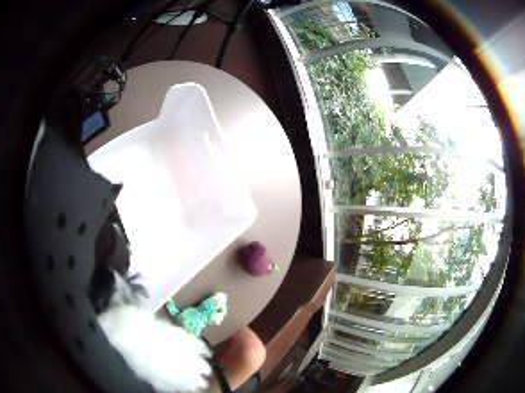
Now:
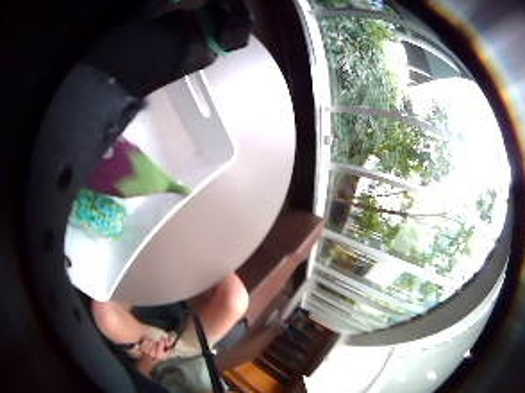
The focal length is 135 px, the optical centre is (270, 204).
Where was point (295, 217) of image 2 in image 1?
[307, 266]
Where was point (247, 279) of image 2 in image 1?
[262, 333]
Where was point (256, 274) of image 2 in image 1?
[270, 329]
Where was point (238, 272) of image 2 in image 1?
[252, 326]
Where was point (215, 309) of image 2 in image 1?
[230, 362]
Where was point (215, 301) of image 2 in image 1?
[229, 354]
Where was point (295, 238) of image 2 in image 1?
[308, 288]
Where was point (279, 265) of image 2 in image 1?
[293, 316]
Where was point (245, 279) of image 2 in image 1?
[260, 333]
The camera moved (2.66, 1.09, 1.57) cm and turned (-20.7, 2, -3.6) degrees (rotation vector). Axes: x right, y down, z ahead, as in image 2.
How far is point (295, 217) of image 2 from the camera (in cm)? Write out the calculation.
Same point in image 1: (307, 266)
Lens distortion: small
Without the rotation = (307, 266) rotated by (20.7, -2, 3.6) degrees = (297, 215)
Parallax in x = 297 − 295 = 2 px, too small to triangulate
Estimated depth ≈ 154.7 cm
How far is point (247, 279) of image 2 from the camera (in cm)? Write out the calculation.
Same point in image 1: (262, 333)
Lens distortion: too large to triangulate
Estimated depth ≈ 91.3 cm
